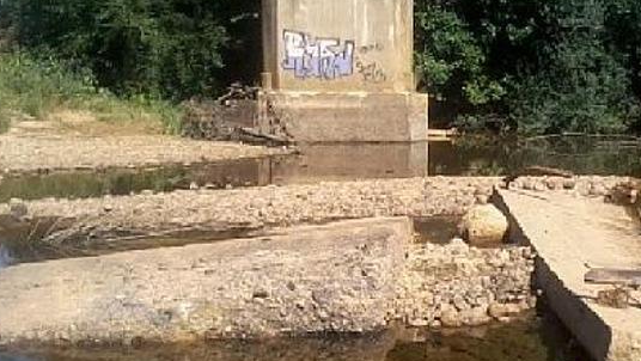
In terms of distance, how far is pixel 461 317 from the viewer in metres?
11.3

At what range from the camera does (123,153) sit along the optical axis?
74.8ft

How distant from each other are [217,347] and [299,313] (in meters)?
0.83

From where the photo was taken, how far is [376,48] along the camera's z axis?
88.3ft

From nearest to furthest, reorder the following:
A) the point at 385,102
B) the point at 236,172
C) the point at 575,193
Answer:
the point at 575,193 → the point at 236,172 → the point at 385,102

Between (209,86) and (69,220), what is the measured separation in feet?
49.9

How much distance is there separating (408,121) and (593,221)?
12.3 m

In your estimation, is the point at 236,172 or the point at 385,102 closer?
the point at 236,172

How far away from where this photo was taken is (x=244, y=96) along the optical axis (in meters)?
28.0

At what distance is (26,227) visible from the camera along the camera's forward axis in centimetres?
1570

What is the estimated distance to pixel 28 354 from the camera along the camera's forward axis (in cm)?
1010

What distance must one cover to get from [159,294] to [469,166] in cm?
1272

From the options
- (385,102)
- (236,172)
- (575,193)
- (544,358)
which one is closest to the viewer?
(544,358)

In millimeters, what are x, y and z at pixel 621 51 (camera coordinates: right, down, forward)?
(7656, -3276, 29702)

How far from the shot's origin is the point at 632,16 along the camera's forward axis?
95.1 ft

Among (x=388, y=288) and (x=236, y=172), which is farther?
(x=236, y=172)

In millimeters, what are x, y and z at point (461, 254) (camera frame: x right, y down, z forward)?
(1460, 765, 12181)

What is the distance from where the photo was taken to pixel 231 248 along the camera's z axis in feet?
41.8

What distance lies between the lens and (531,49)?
3002 cm

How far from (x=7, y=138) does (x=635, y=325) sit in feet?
56.7

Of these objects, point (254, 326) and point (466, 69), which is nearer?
point (254, 326)

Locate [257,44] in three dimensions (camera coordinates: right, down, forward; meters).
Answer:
(-1.65, -3.58, 31.23)

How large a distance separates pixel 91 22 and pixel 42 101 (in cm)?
350
